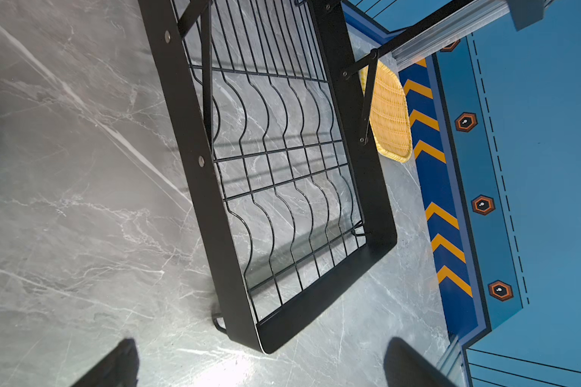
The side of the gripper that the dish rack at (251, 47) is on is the left.
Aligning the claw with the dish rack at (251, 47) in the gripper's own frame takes 1.7 cm left and 11.3 cm up.
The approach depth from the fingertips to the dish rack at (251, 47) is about 31.6 cm.
